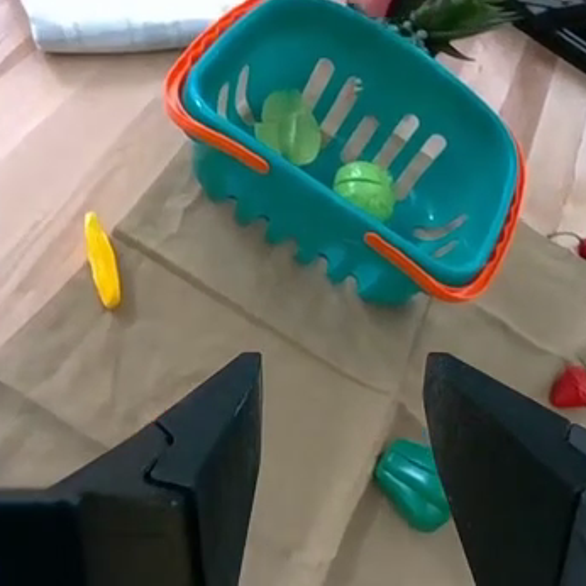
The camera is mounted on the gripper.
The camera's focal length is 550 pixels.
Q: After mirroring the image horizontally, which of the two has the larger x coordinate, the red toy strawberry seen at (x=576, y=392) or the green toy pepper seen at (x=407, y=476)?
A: The green toy pepper
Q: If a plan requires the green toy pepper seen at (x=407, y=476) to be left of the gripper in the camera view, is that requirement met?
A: No
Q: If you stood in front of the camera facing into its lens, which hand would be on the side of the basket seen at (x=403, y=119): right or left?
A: Left
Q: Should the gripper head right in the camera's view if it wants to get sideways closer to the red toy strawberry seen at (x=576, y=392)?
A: Yes
